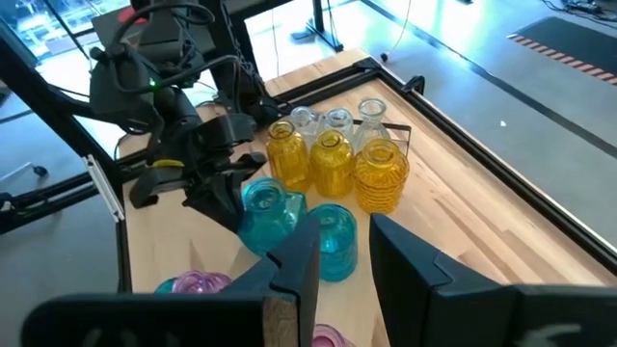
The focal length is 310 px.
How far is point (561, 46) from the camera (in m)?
2.270
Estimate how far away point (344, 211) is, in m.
0.350
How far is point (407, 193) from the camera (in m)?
0.632
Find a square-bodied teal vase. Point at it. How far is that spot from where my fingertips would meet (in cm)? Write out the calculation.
Where the fingertips would meet: pixel (344, 227), depth ≈ 10.9 cm
Square-bodied teal vase: pixel (275, 206), depth ≈ 35.7 cm
Forward = object depth − fingertip depth = 35.7 − 10.9 = 24.8 cm
Right of the fingertips ≈ -5.5 cm
Down from the fingertips ≈ 1.8 cm
Straight-line distance = √(forward² + right² + down²) = √(24.8² + (-5.5)² + 1.8²) = 25.5 cm
